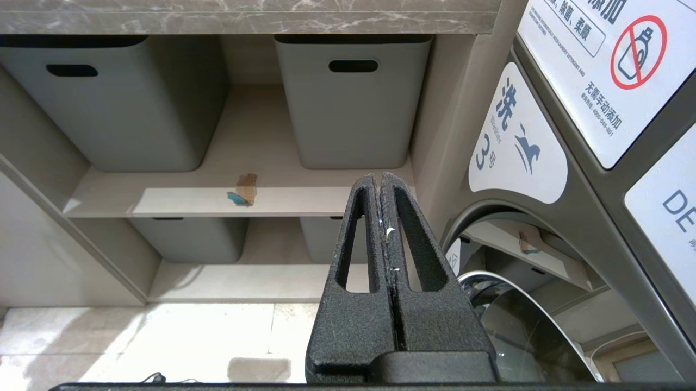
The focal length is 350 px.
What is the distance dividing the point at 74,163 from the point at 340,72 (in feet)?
1.980

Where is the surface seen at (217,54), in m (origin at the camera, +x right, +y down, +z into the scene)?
(-0.325, -0.348, 0.850)

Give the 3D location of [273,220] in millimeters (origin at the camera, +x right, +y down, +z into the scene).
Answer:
(-260, 82, 1191)

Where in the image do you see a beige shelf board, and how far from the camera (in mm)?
(304, 199), 732 mm

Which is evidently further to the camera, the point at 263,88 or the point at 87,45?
the point at 263,88

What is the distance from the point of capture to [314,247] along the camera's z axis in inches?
39.77

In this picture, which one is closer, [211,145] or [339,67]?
[339,67]

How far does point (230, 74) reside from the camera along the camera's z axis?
958 millimetres

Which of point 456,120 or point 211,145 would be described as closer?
point 456,120

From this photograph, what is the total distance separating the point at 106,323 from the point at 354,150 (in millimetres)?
897

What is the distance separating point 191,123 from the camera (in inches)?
28.37

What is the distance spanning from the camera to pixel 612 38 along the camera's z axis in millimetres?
183

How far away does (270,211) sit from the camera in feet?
2.331

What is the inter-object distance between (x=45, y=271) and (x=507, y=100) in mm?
1071

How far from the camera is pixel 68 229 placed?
2.372 feet

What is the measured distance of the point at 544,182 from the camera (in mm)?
244

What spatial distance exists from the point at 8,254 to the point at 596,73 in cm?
109.9

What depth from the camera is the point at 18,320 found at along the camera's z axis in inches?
39.54
